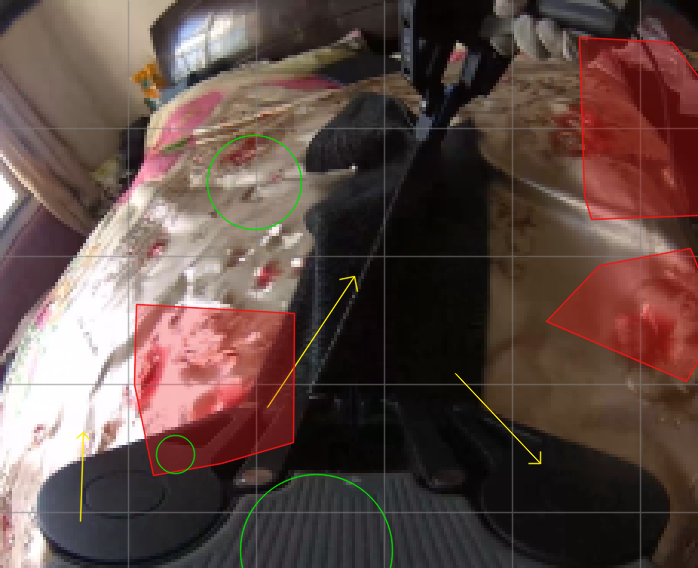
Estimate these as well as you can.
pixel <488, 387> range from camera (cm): 18.2
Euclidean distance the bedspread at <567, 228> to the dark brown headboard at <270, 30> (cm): 113.5
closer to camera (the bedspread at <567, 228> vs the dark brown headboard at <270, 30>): bedspread
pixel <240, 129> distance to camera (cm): 65.4
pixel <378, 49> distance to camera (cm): 73.9
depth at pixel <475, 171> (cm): 28.8
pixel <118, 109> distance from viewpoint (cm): 147.1
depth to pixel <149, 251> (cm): 52.5
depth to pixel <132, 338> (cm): 36.6
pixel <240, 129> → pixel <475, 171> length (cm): 59.4
